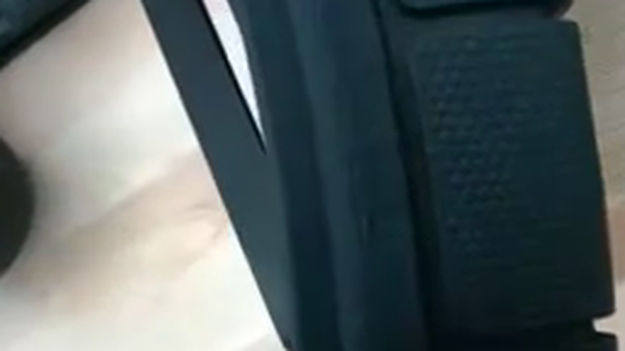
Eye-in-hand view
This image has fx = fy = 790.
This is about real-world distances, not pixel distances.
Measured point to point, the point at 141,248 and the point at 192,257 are 3 cm apart.
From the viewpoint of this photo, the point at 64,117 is 39 cm away.
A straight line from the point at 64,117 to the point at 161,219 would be 7 cm long.
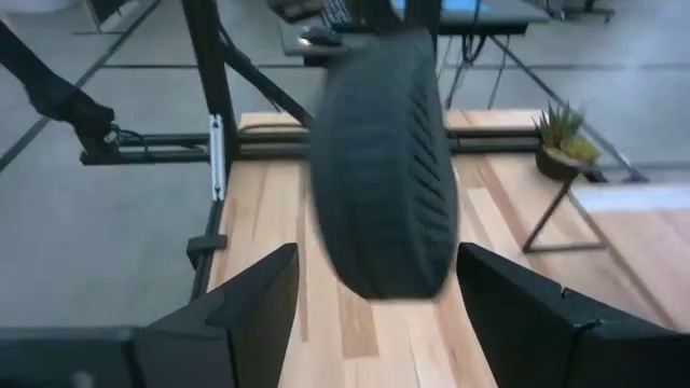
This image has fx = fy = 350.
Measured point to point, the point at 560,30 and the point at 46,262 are 480 cm apart.
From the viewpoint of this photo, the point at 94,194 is 179 cm away.
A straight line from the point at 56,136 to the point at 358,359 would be 253 cm long.
